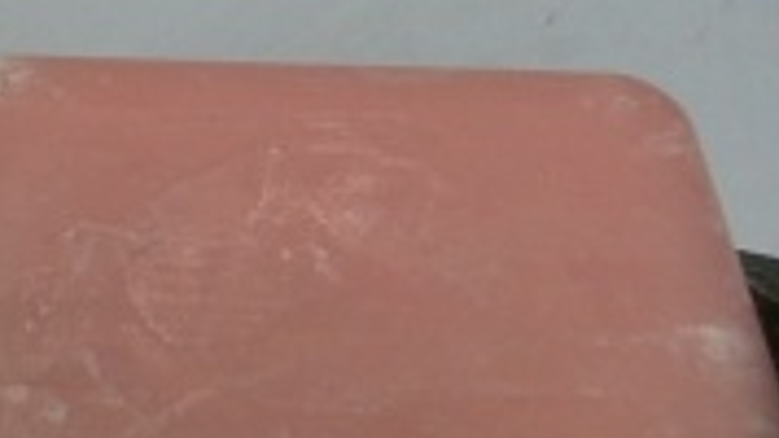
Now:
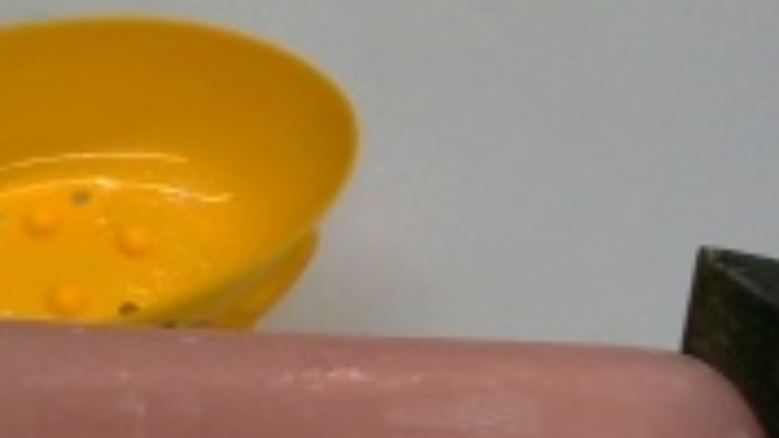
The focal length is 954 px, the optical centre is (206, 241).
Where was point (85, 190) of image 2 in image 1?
out of view
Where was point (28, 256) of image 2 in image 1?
out of view
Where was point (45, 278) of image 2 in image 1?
out of view
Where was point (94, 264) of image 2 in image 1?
out of view
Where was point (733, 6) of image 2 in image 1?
out of view
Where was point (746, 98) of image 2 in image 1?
out of view
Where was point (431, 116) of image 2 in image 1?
out of view
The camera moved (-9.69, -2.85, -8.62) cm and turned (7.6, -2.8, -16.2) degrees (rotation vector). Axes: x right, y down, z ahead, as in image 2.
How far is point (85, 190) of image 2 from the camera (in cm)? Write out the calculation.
Same point in image 1: out of view, so can't triangulate
Depth by eye ≈ 21.6 cm
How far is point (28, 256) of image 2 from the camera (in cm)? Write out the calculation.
Same point in image 1: out of view, so can't triangulate
Depth by eye ≈ 20.6 cm
